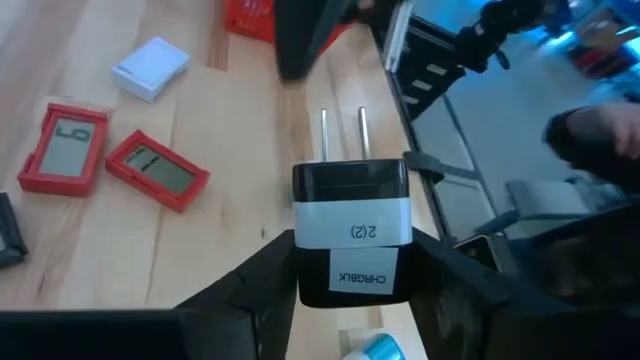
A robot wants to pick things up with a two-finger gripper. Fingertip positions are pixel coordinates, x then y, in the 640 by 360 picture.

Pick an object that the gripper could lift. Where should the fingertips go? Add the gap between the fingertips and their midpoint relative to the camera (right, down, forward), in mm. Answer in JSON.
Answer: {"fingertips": [[123, 55], [182, 88]], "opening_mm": 56, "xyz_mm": [-150, -99, 286]}

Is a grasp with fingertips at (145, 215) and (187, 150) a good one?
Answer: Yes

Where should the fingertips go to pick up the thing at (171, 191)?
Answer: [[133, 203], [182, 151]]

